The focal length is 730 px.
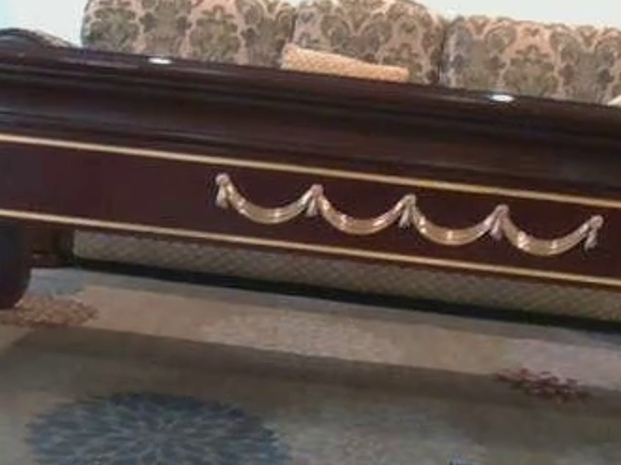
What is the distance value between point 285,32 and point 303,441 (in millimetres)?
1917

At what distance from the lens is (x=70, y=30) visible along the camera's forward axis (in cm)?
292.7

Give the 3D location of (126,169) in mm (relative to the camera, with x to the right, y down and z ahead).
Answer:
(-222, -76, 876)

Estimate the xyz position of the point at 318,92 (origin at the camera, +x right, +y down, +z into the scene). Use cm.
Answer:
(0.7, -15.5, 84.2)

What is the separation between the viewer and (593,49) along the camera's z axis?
8.829ft

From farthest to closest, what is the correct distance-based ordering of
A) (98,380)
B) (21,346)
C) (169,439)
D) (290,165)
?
1. (21,346)
2. (98,380)
3. (169,439)
4. (290,165)

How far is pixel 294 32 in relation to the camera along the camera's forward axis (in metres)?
2.71

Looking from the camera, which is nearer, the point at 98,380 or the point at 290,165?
the point at 290,165

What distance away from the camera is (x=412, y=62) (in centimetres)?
269.6

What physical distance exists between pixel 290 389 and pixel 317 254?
0.49 meters

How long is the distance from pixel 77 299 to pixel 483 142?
1.22 m

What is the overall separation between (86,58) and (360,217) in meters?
0.36

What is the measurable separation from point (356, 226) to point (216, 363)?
0.63m

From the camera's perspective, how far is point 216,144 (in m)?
0.87

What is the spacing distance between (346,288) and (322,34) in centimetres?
101.8

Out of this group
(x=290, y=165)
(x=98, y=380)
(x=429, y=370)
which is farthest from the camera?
(x=429, y=370)

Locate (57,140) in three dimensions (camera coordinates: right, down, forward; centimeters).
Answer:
(-30.4, -11.0, 86.7)

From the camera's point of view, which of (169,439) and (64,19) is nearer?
(169,439)

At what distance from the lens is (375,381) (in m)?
1.43

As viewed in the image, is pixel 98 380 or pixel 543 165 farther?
pixel 98 380

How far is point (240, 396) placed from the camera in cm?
124.7

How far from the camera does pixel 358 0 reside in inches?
107.96

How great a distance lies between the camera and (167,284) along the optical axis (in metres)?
2.09
